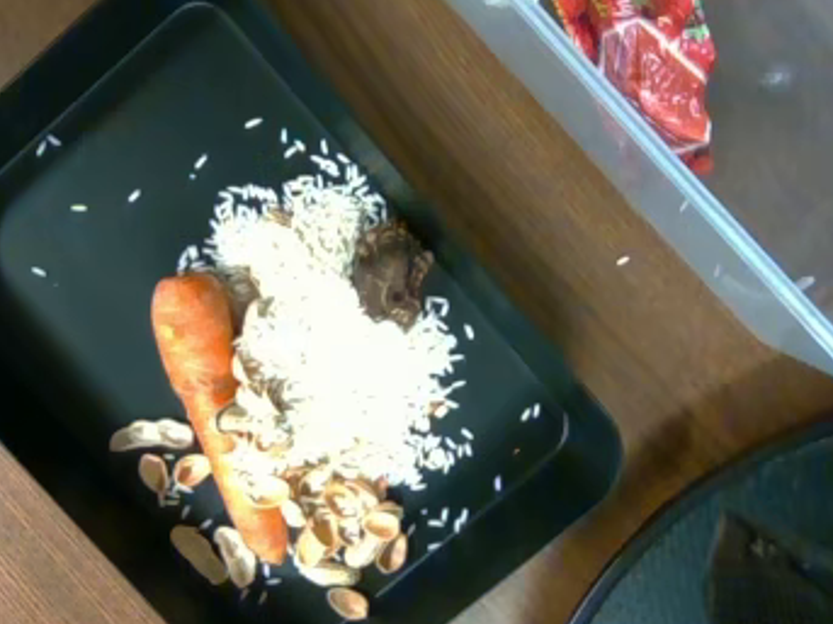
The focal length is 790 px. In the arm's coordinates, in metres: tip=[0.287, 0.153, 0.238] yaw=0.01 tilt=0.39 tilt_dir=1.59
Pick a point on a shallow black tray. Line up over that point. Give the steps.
Shallow black tray: pixel (8, 278)
Where the gripper would land: (332, 324)
Error right in the picture ≈ -0.139 m
Error up in the picture ≈ 0.017 m
Picture right, in the arm's axes = (cos(yaw), sin(yaw)) = (cos(0.01), sin(0.01)) = (1.000, 0.010)
Picture up, in the arm's axes = (-sin(yaw), cos(yaw)) = (-0.010, 1.000)
Move = error right × picture right + error up × picture up = -0.139 × (1.000, 0.010) + 0.017 × (-0.010, 1.000) = (-0.139, 0.016) m
Target = tip + move = (0.287, 0.153) + (-0.139, 0.016) = (0.148, 0.169) m
Distance to move = √((-0.139)² + 0.016²) = 0.140 m
Already lined up (within 0.02 m)? 0.140 ≥ 0.02, so no
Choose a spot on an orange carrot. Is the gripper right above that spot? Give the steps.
Orange carrot: pixel (193, 321)
Where the gripper would land: (332, 324)
Error right in the picture ≈ -0.054 m
Error up in the picture ≈ 0.004 m
Picture right, in the arm's axes = (cos(yaw), sin(yaw)) = (cos(0.01), sin(0.01)) = (1.000, 0.010)
Picture up, in the arm's axes = (-sin(yaw), cos(yaw)) = (-0.010, 1.000)
Move = error right × picture right + error up × picture up = -0.054 × (1.000, 0.010) + 0.004 × (-0.010, 1.000) = (-0.054, 0.003) m
Target = tip + move = (0.287, 0.153) + (-0.054, 0.003) = (0.233, 0.156) m
Distance to move = √((-0.054)² + 0.003²) = 0.054 m
Lined up (within 0.02 m)? 0.054 ≥ 0.02, so no
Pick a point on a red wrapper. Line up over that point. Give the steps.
Red wrapper: pixel (630, 8)
Where the gripper would land: (332, 324)
Error right in the picture ≈ 0.119 m
Error up in the picture ≈ 0.130 m
Picture right, in the arm's axes = (cos(yaw), sin(yaw)) = (cos(0.01), sin(0.01)) = (1.000, 0.010)
Picture up, in the arm's axes = (-sin(yaw), cos(yaw)) = (-0.010, 1.000)
Move = error right × picture right + error up × picture up = 0.119 × (1.000, 0.010) + 0.130 × (-0.010, 1.000) = (0.118, 0.131) m
Target = tip + move = (0.287, 0.153) + (0.118, 0.131) = (0.405, 0.284) m
Distance to move = √(0.118² + 0.131²) = 0.176 m
Already lined up (within 0.02 m)? 0.176 ≥ 0.02, so no
